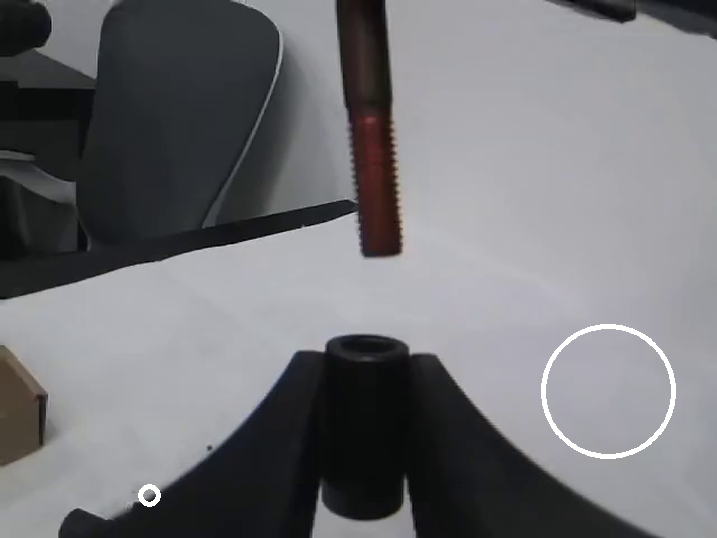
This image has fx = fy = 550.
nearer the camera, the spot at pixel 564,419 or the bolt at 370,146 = bolt at 370,146
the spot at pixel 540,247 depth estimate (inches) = 28.8
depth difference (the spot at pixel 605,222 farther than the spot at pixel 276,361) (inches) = 7.3
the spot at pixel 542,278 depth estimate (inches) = 29.0
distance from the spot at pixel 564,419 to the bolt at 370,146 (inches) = 18.0
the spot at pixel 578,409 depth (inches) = 19.8
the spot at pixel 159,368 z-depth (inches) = 17.8
